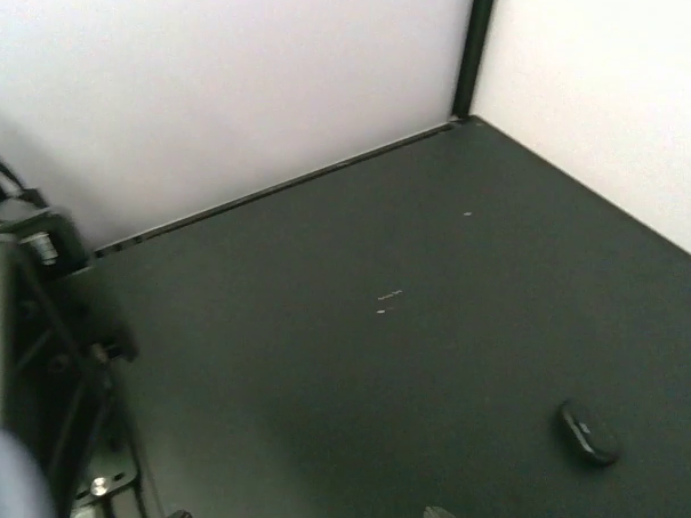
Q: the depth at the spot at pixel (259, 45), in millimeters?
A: 675 millimeters
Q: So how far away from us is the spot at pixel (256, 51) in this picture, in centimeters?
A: 67.9 centimeters
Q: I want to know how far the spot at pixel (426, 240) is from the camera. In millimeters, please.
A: 706 millimeters
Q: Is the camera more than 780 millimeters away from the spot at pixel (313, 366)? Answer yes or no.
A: no
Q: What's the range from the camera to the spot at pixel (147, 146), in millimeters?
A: 673 millimeters
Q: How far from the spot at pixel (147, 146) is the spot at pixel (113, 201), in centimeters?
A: 10.0 centimeters
